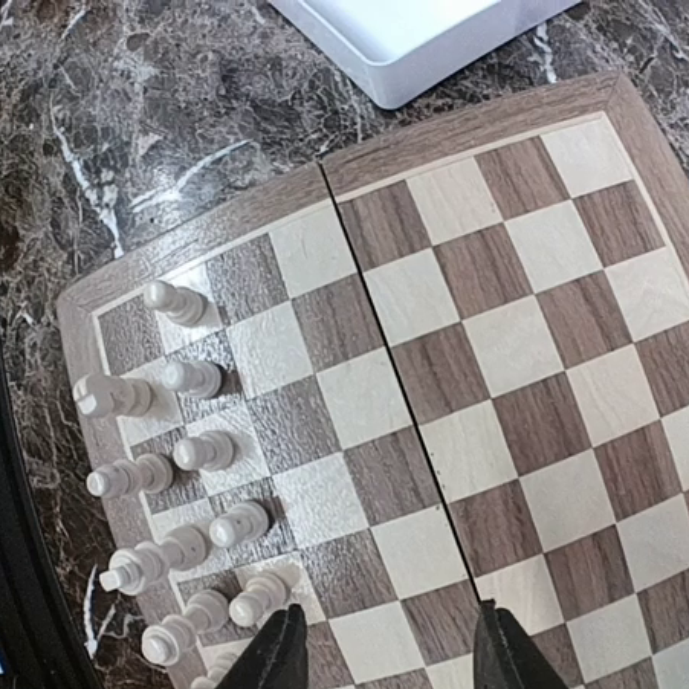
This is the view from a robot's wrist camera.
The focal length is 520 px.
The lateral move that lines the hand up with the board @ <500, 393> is 4 cm right.
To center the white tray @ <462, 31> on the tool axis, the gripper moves 3 cm right and 14 cm up.
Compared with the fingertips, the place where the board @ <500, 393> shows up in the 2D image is higher.
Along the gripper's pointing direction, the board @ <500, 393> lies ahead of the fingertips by 10 cm.
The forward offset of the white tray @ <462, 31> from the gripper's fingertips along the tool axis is 18 cm.
